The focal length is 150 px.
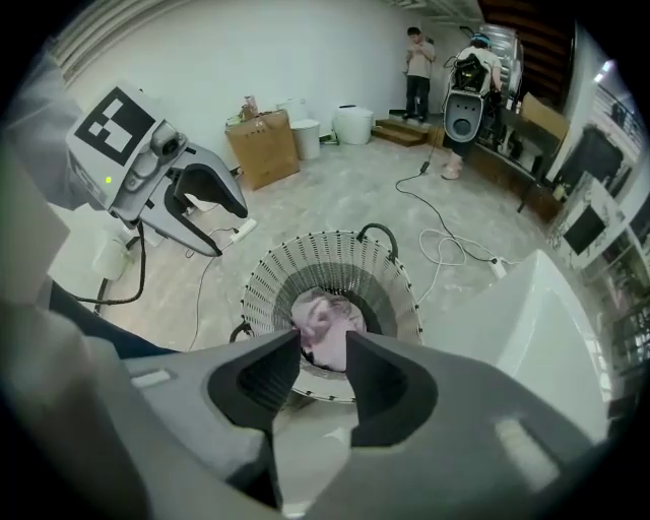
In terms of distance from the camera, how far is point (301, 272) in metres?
0.537

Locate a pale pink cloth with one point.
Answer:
(327, 317)

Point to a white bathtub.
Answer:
(554, 324)

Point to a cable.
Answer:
(447,245)

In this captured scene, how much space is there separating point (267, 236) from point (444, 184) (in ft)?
5.413

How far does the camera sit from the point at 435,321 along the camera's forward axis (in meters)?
0.586

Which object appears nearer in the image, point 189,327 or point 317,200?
point 189,327

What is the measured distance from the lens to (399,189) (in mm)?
1165

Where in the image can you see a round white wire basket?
(272,276)

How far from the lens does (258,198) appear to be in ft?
4.476

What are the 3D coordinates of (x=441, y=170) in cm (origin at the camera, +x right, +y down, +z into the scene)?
(132.6, -95.8, 132.1)

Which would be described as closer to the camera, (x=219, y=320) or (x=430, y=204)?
(x=219, y=320)

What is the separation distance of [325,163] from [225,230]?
4.207ft

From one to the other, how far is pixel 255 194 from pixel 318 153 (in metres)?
0.966

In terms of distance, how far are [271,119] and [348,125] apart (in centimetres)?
118.3

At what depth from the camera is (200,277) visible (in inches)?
36.85

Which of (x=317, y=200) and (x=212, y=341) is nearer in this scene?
(x=212, y=341)

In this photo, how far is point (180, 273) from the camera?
99.5 centimetres

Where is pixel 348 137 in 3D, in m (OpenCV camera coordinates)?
(0.388, -1.690, 1.855)

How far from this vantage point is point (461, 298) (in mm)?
614

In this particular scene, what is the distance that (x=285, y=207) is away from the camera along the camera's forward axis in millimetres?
1207
